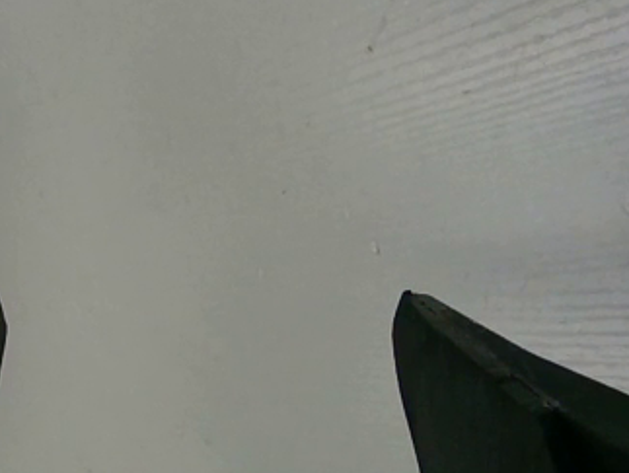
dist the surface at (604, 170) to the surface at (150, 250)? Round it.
approximately 19 cm
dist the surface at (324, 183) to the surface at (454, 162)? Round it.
approximately 5 cm
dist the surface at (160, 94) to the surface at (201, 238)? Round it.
approximately 6 cm
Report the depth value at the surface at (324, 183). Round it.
approximately 28 cm
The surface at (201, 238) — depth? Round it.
approximately 32 cm
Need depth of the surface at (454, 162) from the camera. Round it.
approximately 25 cm
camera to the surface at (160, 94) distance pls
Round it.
approximately 32 cm
